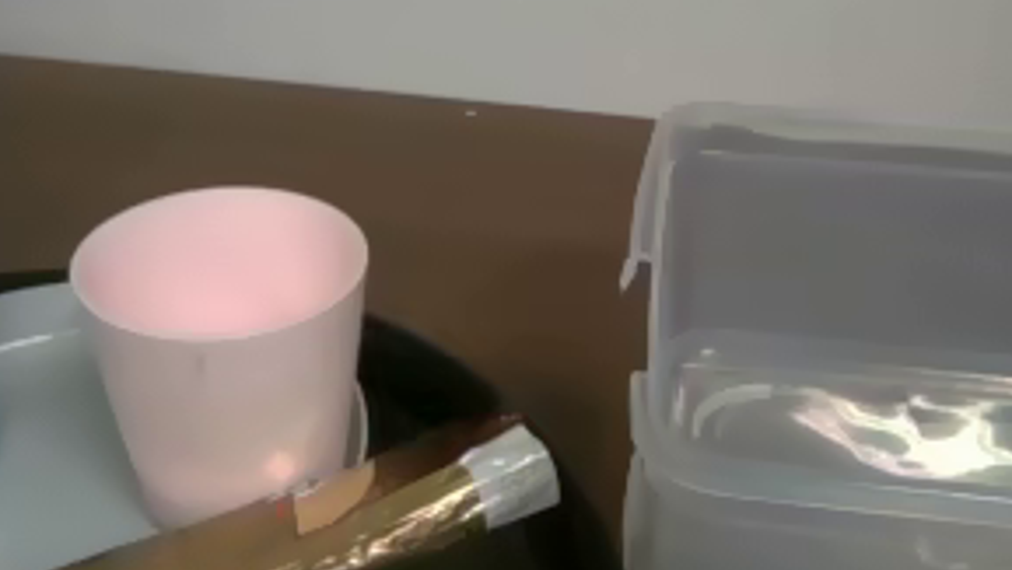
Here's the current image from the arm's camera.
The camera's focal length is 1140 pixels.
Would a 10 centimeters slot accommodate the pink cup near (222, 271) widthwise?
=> Yep.
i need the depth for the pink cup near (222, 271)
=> 33.2 centimeters.
